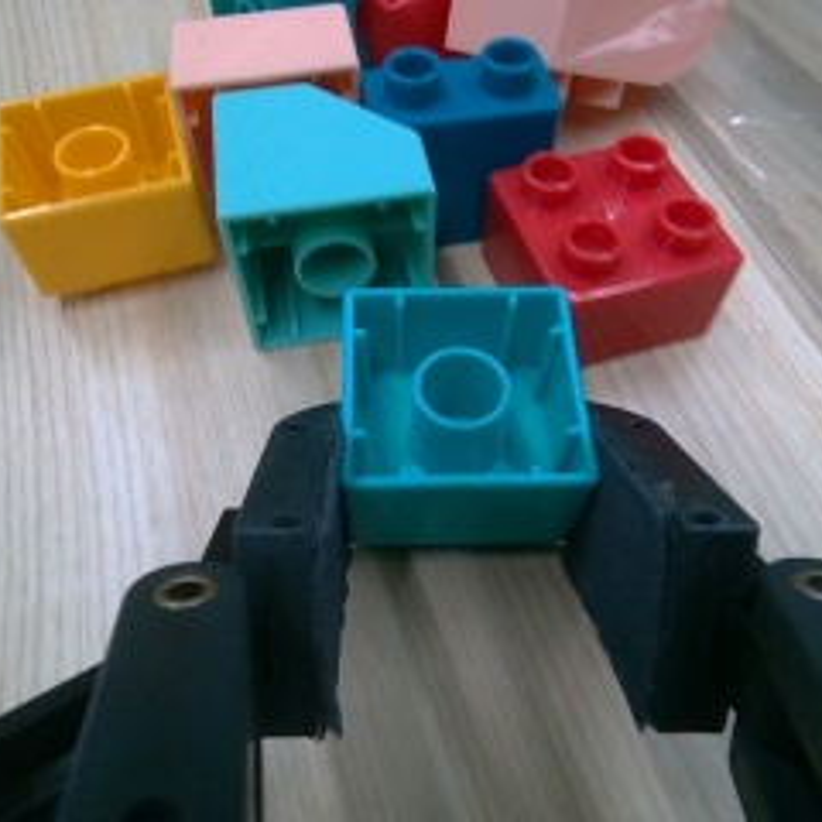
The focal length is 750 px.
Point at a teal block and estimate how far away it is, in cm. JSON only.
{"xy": [323, 179], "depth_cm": 10.8}
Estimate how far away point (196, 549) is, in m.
0.11
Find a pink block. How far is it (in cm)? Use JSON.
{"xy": [255, 49], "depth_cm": 12.6}
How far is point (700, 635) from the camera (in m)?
0.07
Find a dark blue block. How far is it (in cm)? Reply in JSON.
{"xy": [481, 104], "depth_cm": 12.3}
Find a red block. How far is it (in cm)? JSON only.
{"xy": [601, 231], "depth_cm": 11.6}
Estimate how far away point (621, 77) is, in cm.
14.6
